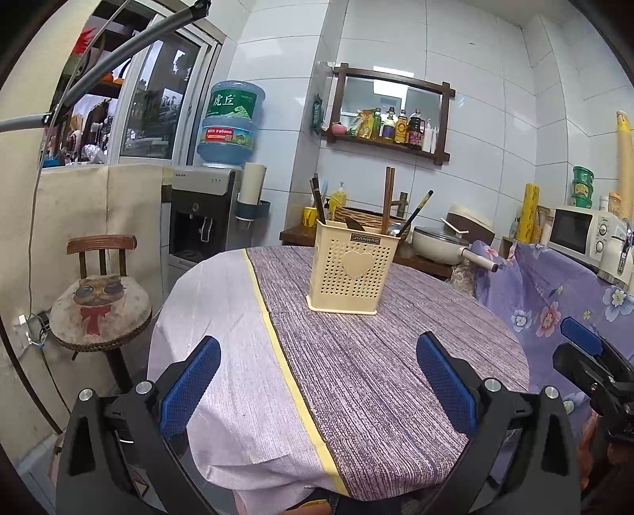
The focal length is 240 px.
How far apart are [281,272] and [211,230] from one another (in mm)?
520

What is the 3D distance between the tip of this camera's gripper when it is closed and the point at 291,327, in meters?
0.242

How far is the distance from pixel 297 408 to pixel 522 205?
1.727 metres

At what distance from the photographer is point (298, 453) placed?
6.44 inches

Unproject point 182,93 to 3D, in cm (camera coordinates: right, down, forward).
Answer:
(-65.1, -83.0, 81.2)

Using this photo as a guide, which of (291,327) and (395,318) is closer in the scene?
(291,327)

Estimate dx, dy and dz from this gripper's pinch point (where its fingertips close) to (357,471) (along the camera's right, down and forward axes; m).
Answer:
(0.034, 0.140, 0.020)

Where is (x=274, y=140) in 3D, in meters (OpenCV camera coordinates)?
(-0.201, -0.587, 1.020)

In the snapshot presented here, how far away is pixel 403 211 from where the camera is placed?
1273 mm

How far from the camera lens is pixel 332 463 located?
0.156 meters

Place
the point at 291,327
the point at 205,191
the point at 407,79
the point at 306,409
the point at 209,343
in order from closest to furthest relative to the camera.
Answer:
the point at 209,343 → the point at 306,409 → the point at 291,327 → the point at 205,191 → the point at 407,79

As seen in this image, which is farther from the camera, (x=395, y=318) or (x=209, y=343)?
(x=395, y=318)

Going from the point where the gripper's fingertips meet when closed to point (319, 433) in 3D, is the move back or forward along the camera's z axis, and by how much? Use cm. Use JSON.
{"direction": "forward", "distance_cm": 5.8}

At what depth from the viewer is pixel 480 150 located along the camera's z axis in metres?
1.128

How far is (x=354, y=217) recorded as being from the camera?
3.353ft

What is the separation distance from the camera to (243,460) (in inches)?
6.00

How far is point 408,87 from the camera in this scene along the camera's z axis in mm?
1121

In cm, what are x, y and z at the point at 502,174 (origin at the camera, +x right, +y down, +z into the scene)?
(116.5, -58.1, 112.5)

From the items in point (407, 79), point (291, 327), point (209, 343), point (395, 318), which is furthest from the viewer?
point (407, 79)

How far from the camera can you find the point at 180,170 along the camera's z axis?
850mm

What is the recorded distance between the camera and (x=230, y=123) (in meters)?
0.818

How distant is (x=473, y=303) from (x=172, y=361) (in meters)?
0.706

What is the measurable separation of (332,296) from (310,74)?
1.075 meters

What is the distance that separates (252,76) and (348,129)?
0.623 metres

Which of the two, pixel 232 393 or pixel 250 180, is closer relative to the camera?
pixel 232 393

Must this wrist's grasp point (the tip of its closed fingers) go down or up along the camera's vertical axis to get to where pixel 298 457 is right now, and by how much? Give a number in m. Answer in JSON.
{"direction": "down", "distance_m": 0.128}

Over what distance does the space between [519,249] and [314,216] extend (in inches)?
46.92
